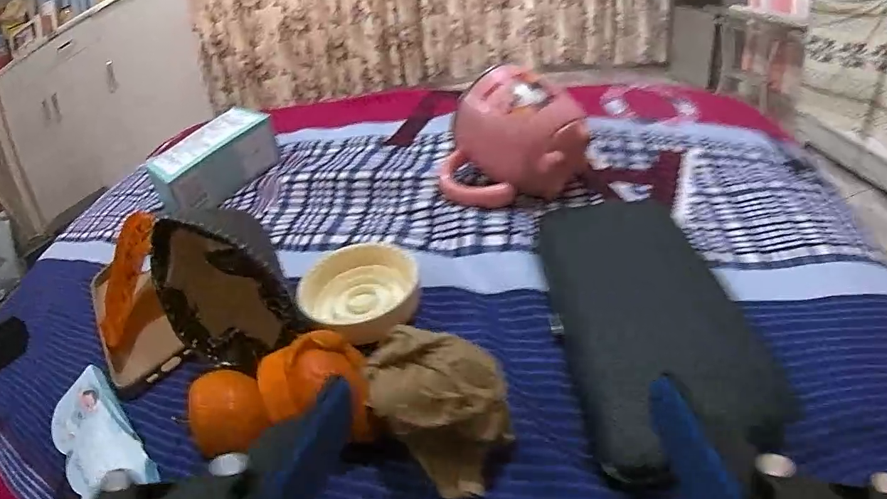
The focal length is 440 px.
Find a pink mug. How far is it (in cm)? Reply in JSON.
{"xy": [516, 127], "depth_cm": 24.8}
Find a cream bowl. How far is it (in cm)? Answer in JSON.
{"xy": [362, 290], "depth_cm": 20.7}
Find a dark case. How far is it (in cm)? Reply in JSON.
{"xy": [642, 310], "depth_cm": 17.8}
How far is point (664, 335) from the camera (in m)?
0.166
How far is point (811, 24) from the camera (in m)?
1.359
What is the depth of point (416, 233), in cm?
25.9
